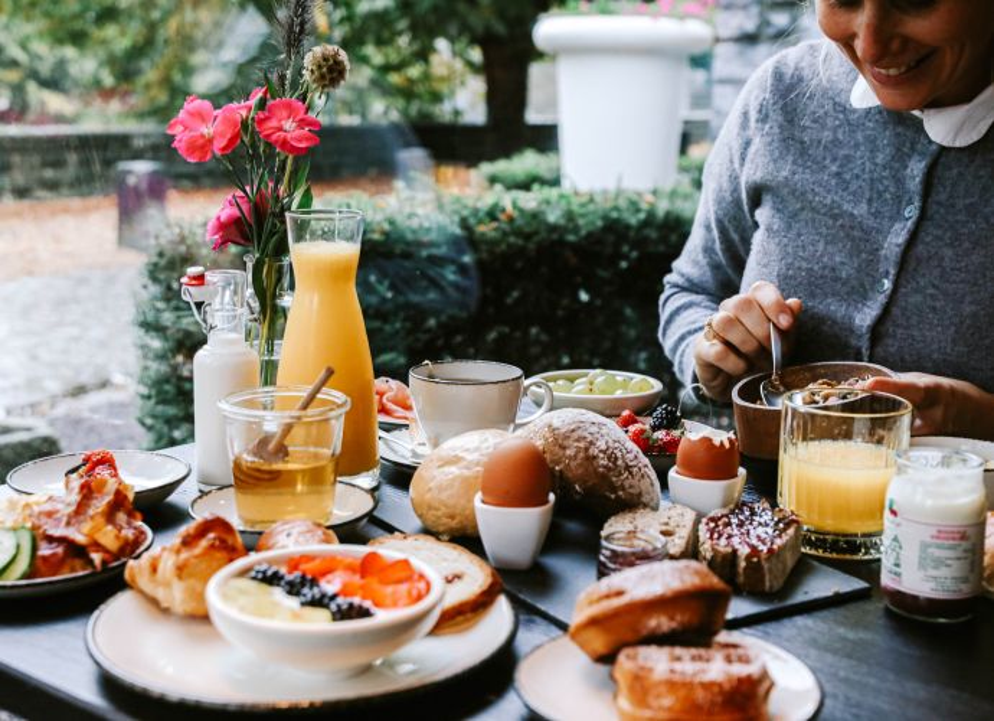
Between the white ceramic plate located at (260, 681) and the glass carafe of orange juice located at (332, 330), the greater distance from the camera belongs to the glass carafe of orange juice.
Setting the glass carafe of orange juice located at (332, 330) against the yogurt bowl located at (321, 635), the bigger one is the glass carafe of orange juice.
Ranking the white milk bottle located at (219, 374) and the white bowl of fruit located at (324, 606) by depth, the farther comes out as the white milk bottle.
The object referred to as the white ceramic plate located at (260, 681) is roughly 25.5 cm long.
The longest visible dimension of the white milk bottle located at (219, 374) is 17.6 cm.
